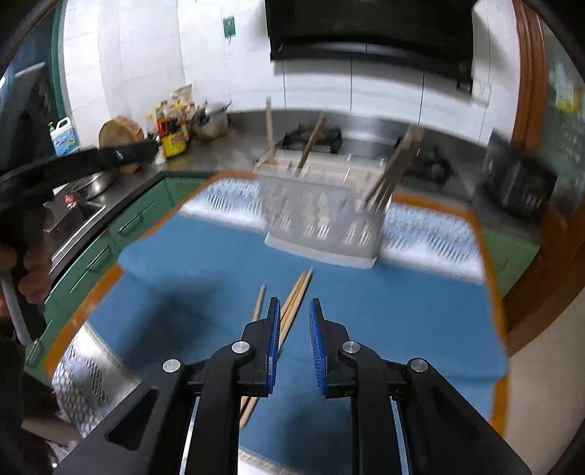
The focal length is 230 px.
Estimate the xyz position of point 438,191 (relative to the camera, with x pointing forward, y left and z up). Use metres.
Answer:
(0.567, -0.450, 0.175)

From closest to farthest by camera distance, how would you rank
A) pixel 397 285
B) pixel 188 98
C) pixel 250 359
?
pixel 250 359, pixel 397 285, pixel 188 98

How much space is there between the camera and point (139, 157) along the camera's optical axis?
5.53 inches

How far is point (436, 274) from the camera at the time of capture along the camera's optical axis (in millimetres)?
316

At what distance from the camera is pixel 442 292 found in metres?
0.290

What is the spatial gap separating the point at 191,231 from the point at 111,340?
272 millimetres

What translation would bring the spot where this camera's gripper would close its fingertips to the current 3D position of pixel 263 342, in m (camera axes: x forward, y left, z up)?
(-0.044, 0.013, -0.001)

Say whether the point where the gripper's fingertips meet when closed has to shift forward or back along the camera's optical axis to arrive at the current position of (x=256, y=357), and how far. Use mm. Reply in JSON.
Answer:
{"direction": "back", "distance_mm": 52}

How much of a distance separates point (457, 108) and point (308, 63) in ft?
2.332

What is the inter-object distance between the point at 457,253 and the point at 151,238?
0.626m

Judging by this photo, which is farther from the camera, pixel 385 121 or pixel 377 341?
pixel 385 121

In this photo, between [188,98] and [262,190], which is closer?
[262,190]

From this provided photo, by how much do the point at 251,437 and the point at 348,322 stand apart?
0.189m

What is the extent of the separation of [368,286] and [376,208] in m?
0.116

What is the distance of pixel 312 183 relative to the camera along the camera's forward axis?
10.92 inches

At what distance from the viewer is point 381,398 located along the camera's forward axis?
53 millimetres

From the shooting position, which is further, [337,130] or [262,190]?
[337,130]

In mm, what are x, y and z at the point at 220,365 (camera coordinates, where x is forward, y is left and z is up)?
(68, 25, -40)

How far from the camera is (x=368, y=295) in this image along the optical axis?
0.997 feet

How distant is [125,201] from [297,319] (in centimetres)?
81.1

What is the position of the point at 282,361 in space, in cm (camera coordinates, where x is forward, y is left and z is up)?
(25.0, 1.2, -13.7)

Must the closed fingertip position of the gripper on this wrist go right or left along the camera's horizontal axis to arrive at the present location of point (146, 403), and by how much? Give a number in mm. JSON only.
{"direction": "left", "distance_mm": 48}

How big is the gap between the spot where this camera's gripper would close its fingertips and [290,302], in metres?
0.176

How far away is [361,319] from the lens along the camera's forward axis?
0.910 ft

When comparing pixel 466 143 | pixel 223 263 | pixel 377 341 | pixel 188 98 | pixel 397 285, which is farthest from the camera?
pixel 188 98

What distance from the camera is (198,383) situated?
0.213 ft

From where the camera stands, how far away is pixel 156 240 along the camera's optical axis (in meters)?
0.418
